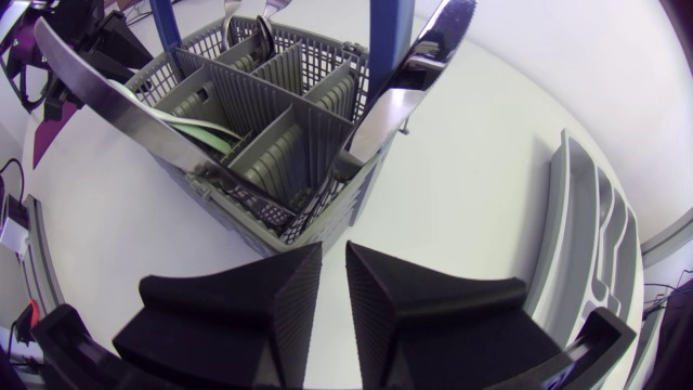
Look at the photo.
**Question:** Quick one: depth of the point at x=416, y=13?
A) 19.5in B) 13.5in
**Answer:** A)

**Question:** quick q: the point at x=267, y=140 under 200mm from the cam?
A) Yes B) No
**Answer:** A)

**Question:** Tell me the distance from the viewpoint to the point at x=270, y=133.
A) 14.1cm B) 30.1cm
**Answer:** A)

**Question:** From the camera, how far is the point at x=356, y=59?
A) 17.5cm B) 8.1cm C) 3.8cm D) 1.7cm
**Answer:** A)

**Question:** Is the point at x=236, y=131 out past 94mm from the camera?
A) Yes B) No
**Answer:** A)

